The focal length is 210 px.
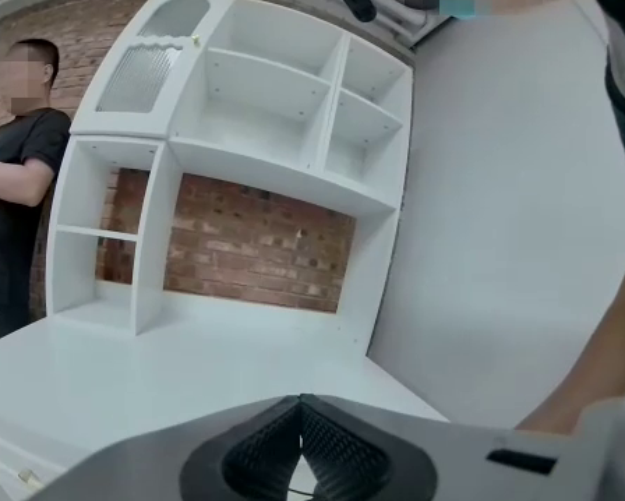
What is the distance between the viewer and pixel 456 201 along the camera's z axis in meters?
0.816

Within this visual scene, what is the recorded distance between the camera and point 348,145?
2.877ft

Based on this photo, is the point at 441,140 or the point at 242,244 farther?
the point at 441,140

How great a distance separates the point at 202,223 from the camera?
2.433ft

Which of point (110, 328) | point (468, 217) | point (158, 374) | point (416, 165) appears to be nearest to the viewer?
point (158, 374)

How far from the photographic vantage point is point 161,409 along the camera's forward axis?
0.720 ft

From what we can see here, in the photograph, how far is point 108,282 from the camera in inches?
21.50

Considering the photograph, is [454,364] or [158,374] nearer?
[158,374]

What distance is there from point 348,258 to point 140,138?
0.877 m

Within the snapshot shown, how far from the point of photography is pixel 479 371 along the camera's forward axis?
1.809 ft

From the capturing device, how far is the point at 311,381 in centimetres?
43.1

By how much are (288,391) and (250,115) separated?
0.899 m

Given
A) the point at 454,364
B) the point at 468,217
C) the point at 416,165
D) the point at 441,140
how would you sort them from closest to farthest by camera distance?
the point at 454,364 < the point at 468,217 < the point at 441,140 < the point at 416,165

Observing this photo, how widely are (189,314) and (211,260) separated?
0.732 ft

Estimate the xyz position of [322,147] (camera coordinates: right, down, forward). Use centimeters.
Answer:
(3.2, -29.5, 58.5)

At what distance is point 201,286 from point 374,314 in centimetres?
64.7

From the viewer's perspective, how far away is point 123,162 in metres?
0.513

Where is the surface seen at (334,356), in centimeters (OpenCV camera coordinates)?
(7.3, 33.1, 60.7)

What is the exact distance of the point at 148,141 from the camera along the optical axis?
0.414 m

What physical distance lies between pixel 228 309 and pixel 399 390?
24.07 inches

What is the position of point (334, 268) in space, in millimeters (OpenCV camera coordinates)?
(99, 81, 951)

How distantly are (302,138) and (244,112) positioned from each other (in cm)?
23.7

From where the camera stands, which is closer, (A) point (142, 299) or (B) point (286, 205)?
(A) point (142, 299)
